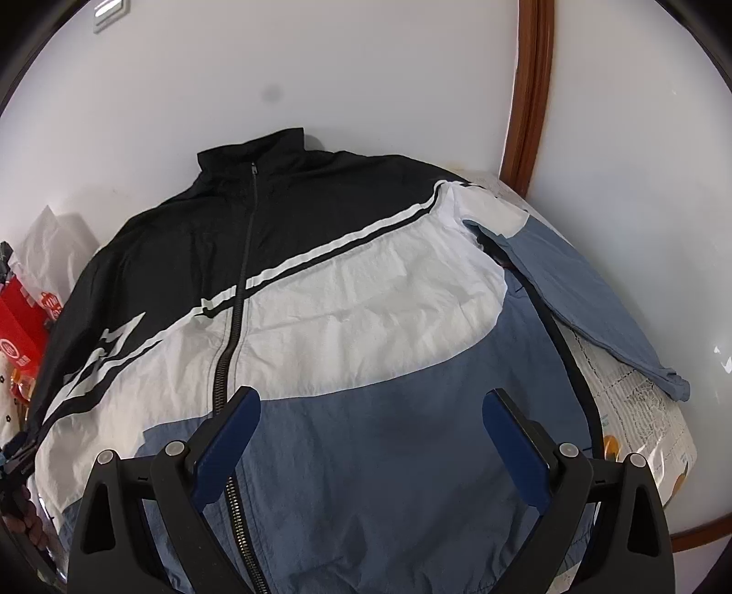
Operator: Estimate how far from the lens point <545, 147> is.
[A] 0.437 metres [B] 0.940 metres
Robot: [A] 0.437 metres
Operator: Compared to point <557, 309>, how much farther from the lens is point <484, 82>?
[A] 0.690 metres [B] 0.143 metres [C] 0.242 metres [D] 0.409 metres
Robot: [B] 0.143 metres
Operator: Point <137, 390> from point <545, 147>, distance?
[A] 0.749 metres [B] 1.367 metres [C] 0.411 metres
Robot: [A] 0.749 metres
